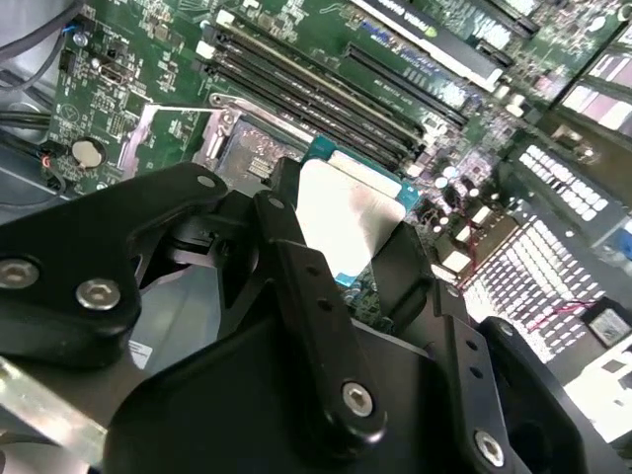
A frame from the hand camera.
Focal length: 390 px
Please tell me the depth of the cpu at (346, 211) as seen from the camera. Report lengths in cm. ~15.1 centimeters
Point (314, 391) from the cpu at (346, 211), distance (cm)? ~9.4 centimeters
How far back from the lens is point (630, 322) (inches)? ~6.2 inches
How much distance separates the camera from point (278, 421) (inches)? ~2.5 inches
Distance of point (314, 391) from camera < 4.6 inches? yes
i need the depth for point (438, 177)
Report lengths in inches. ~10.7 inches
